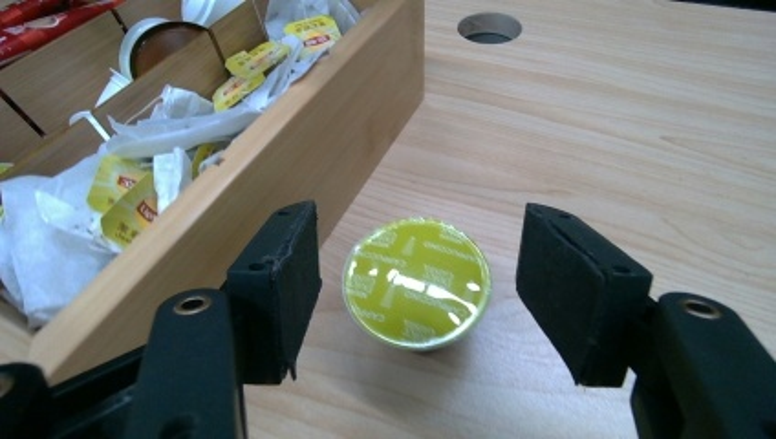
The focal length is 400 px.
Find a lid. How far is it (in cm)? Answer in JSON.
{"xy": [416, 277], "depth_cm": 14.3}
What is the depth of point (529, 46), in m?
0.293
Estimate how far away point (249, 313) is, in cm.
6.5
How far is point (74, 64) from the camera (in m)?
0.205
